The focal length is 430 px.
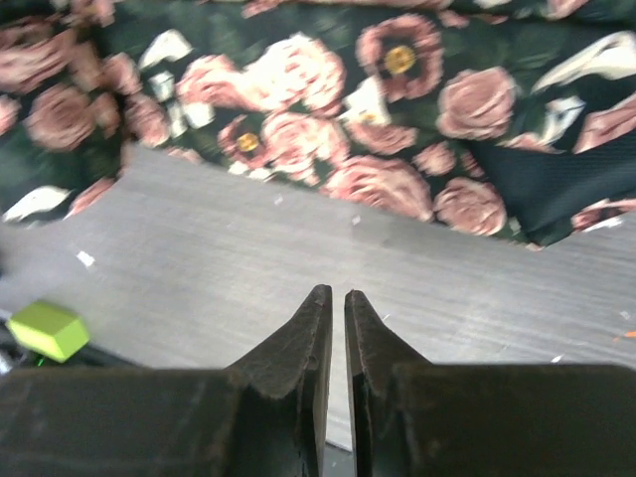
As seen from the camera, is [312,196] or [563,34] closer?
[563,34]

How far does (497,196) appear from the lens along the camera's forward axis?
0.133m

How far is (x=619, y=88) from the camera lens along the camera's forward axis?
10.3cm

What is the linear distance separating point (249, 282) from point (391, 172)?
4.23 inches

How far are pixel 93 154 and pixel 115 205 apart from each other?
74 mm

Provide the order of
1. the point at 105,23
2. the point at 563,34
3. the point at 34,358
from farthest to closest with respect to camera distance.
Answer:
the point at 34,358, the point at 105,23, the point at 563,34

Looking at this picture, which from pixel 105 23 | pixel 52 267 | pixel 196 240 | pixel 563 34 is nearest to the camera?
pixel 563 34

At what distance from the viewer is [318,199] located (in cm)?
17.3

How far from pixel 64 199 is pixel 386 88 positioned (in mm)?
124

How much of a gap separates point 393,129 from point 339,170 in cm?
2.7

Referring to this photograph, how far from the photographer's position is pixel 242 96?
156 mm

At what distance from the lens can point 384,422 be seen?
0.156 ft

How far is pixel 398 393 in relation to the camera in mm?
40

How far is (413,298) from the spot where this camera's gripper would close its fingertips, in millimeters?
46

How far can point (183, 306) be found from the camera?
0.265 m

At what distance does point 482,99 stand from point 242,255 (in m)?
0.136

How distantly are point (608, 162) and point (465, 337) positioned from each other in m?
0.092

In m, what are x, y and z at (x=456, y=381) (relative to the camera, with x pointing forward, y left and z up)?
(0.033, -0.011, -0.011)

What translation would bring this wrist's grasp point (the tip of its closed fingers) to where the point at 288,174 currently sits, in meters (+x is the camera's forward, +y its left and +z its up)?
(0.018, 0.018, 0.045)

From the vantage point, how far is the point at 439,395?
0.107 feet

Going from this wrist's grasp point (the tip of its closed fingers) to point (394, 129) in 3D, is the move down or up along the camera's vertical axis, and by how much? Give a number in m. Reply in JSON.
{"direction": "up", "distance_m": 0.054}

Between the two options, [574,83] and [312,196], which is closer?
[574,83]

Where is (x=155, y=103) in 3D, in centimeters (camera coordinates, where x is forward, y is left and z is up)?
(18.1, 6.6, 5.5)

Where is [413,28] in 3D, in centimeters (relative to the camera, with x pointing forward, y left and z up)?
(11.5, -2.6, 5.7)

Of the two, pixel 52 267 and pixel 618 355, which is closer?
pixel 618 355

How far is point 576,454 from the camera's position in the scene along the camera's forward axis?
2.9cm

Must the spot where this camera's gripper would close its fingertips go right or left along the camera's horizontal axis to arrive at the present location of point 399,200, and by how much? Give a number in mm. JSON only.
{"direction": "right", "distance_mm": 22}
